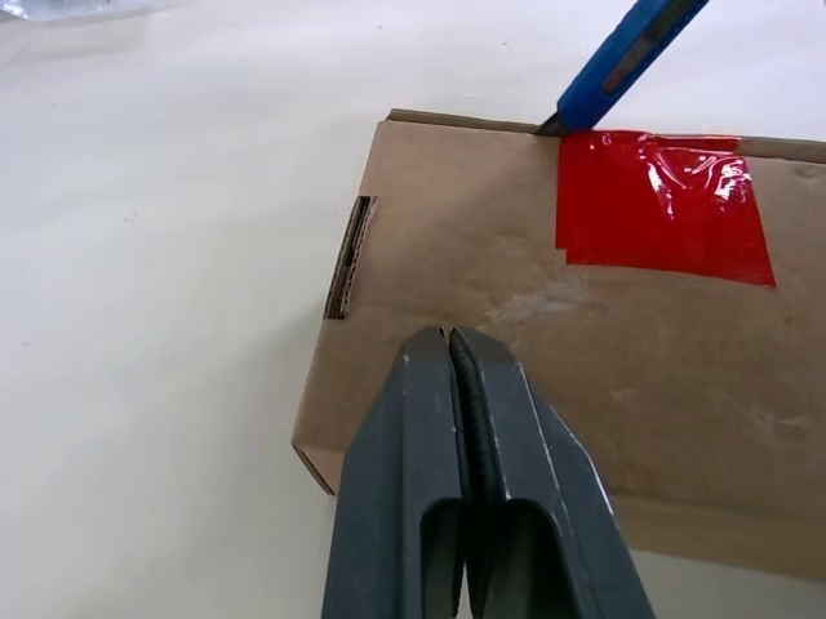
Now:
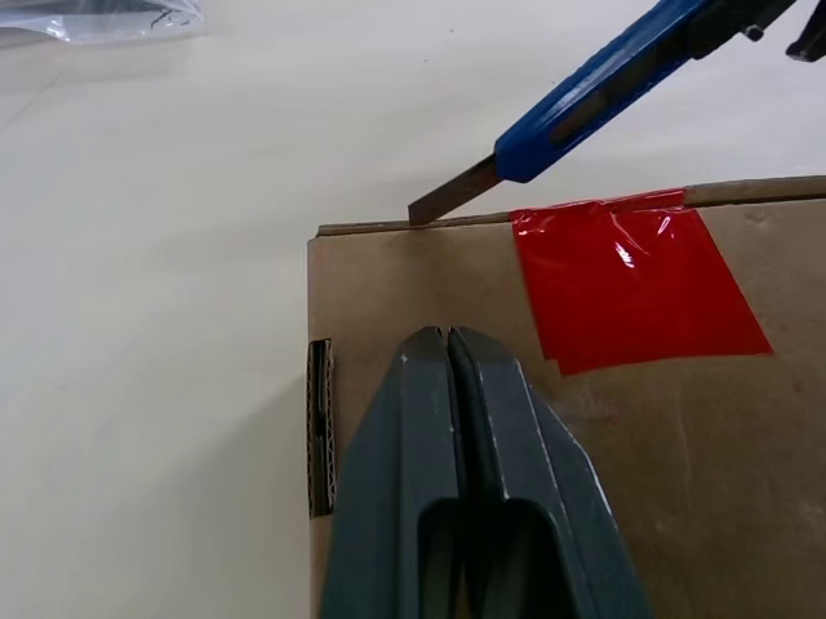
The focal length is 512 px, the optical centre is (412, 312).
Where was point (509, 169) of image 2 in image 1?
moved
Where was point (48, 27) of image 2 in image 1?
[5, 4]
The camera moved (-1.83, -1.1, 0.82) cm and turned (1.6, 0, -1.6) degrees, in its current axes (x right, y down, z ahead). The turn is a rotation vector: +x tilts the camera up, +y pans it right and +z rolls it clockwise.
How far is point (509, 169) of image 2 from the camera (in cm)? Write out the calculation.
In image 1: it moved, so can't triangulate
Depth ~ 11.9 cm
